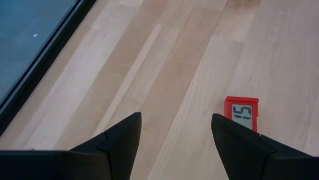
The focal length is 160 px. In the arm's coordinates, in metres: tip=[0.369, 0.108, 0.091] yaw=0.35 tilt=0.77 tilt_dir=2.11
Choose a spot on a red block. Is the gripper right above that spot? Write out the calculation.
Red block: at (241, 112)
Going straight down, the gripper lands at: (184, 138)
Offset right in the picture ≈ 0.068 m
Offset up in the picture ≈ 0.025 m
Picture right, in the arm's axes = (cos(yaw), sin(yaw)) = (cos(0.35), sin(0.35)) = (0.939, 0.343)
Picture up, in the arm's axes = (-sin(yaw), cos(yaw)) = (-0.343, 0.939)
Move = offset right · picture right + offset up · picture up = 0.068 · (0.939, 0.343) + 0.025 · (-0.343, 0.939) = (0.055, 0.047) m
Target = tip + move = (0.369, 0.108) + (0.055, 0.047) = (0.424, 0.155) m
Distance to move = √(0.055² + 0.047²) = 0.072 m
Lined up (within 0.02 m)? 0.072 ≥ 0.02, so no
